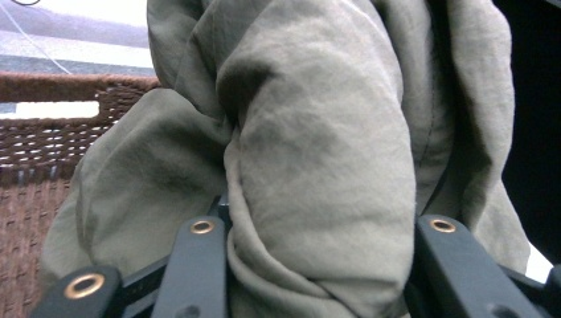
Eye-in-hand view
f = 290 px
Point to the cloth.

(318, 119)

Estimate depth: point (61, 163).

299 mm

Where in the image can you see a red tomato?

The camera can't see the red tomato from here.

